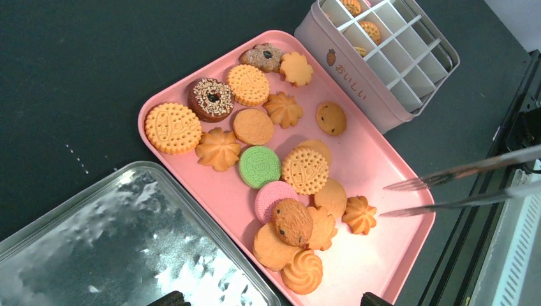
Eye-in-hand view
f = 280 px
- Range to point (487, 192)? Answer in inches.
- About 16.2 inches
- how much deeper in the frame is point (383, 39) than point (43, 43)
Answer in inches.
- About 5.1 inches
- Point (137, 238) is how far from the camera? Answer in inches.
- About 8.6 inches
